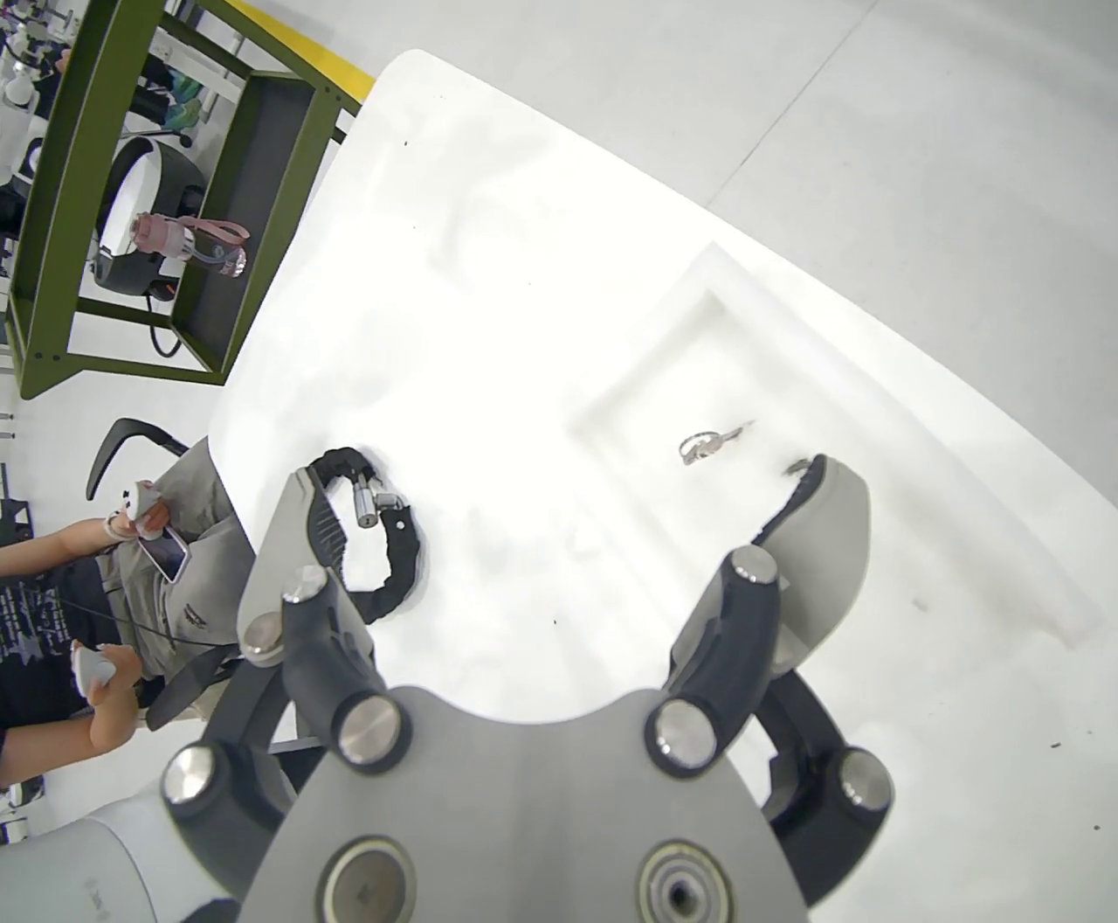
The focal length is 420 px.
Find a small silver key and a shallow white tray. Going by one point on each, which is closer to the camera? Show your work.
Small silver key: at (708, 445), depth ≈ 26.7 cm
Shallow white tray: at (962, 491), depth ≈ 20.3 cm
Compare the depths: 20.3 < 26.7
Closer to the camera: shallow white tray
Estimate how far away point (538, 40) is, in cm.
105.8
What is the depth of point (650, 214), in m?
0.29
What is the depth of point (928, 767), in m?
0.20
